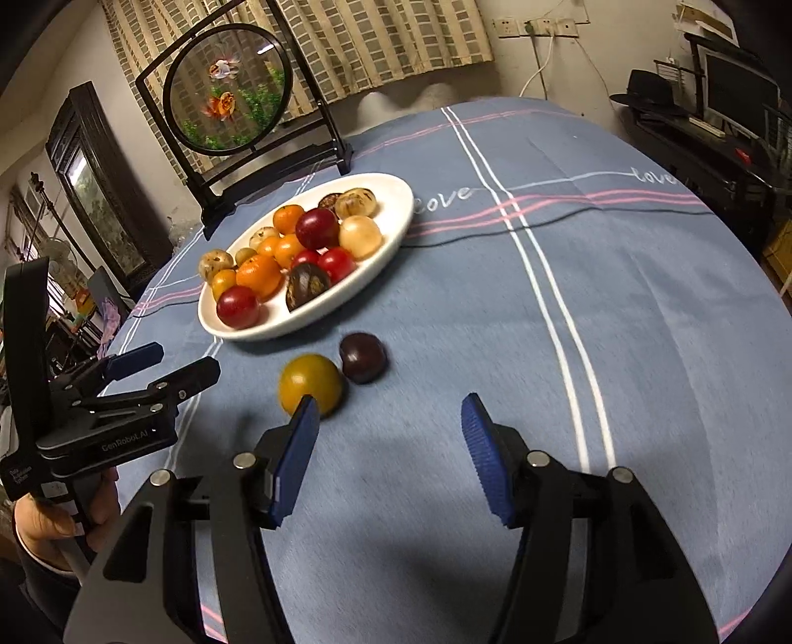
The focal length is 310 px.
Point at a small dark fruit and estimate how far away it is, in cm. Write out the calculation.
Position in the image: (363, 358)
Edge pixels: (359, 331), (369, 383)
Apparent span = √((369 − 359)² + (383 − 331)²) = 53 px
True span ≈ 3.3 cm
Depth = focal length × true span / apparent span = 310 × 3.3 / 53 = 19.3 cm
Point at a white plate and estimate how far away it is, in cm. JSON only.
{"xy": [391, 208], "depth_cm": 29.8}
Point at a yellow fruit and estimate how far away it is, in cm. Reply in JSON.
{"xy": [311, 384], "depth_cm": 16.2}
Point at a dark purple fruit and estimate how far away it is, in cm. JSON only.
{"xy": [307, 286], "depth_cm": 21.9}
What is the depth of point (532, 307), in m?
0.181
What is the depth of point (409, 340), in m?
0.197
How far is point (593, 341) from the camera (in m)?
0.147
